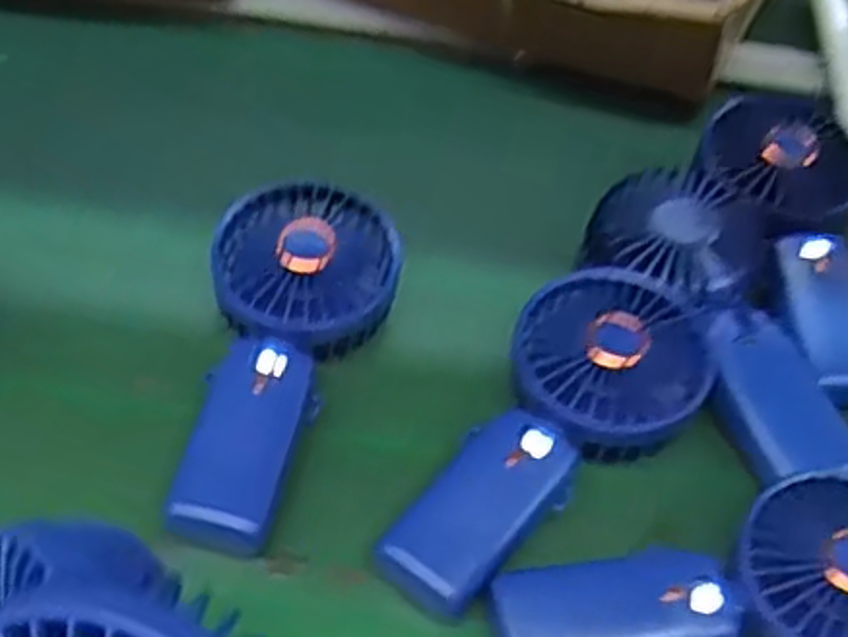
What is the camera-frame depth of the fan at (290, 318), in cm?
49.4
